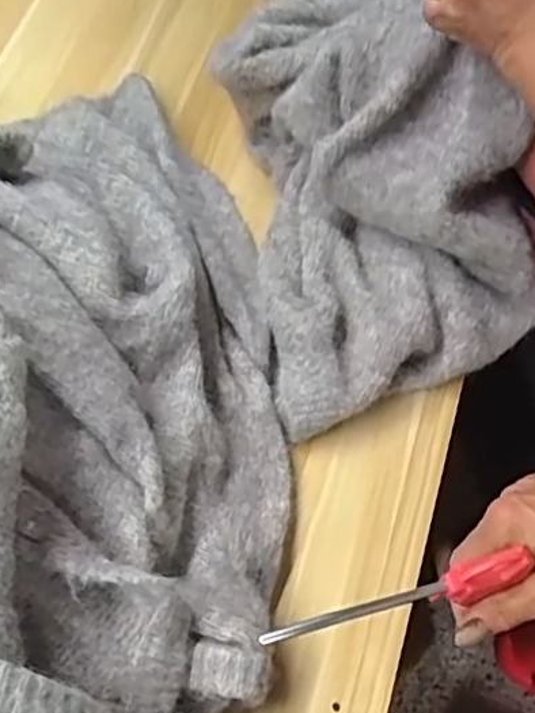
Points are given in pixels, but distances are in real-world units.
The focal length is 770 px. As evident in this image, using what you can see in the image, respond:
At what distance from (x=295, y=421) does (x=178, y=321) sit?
12.4cm

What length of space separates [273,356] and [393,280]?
121mm

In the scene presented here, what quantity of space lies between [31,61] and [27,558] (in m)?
0.61

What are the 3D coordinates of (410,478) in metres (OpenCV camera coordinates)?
(0.124, 0.107, 0.658)

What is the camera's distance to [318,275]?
677mm

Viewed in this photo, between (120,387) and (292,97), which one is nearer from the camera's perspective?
(120,387)

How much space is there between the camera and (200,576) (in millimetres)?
529

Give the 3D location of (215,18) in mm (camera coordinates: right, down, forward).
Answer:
(-60, -373, 922)

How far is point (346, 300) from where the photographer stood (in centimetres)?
66.4

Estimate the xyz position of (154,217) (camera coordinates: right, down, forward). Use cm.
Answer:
(-9.5, -11.2, 65.7)

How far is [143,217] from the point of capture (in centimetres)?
65.7

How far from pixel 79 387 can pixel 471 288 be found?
344mm

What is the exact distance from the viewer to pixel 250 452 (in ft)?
2.00

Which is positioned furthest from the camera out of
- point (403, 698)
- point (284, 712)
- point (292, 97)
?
point (403, 698)

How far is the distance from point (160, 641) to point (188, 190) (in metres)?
0.43

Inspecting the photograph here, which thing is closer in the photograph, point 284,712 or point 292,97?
point 284,712

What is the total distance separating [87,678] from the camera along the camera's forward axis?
1.498ft

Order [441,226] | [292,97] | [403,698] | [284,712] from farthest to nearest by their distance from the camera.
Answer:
[403,698], [292,97], [441,226], [284,712]

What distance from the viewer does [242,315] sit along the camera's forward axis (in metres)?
0.66

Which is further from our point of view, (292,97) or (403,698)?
(403,698)

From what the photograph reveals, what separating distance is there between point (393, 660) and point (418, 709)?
2.420 feet

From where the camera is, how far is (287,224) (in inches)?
28.17

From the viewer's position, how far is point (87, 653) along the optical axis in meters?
0.46
